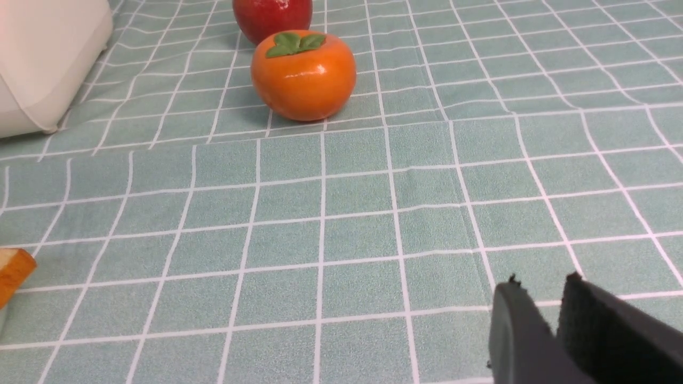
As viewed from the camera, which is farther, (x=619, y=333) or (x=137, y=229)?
(x=137, y=229)

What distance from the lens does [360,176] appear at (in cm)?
35.3

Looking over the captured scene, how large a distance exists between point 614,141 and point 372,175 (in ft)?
0.58

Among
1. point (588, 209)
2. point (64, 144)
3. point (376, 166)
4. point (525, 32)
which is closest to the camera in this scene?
point (588, 209)

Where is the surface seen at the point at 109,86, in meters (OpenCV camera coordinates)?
(-0.252, -0.120, 0.507)

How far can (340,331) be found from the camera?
262 mm

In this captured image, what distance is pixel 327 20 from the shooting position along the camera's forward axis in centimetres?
57.6

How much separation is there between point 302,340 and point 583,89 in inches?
12.48

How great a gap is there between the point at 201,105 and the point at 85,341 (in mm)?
246

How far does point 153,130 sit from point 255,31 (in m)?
0.15

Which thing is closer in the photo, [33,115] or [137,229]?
[137,229]

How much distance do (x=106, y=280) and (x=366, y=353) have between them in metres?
0.17

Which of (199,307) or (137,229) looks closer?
(199,307)

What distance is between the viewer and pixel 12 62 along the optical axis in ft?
1.23

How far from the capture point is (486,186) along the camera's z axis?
1.091ft

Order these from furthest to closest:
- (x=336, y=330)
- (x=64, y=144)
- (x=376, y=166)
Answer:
(x=64, y=144)
(x=376, y=166)
(x=336, y=330)

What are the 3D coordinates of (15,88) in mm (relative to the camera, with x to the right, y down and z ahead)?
(-265, -88, 382)

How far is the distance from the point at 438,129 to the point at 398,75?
0.339ft

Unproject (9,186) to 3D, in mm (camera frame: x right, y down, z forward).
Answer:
(-266, -11, 377)

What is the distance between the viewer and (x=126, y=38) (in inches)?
23.25

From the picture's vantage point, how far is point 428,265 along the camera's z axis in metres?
0.29

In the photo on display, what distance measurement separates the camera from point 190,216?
340mm

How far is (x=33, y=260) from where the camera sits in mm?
309
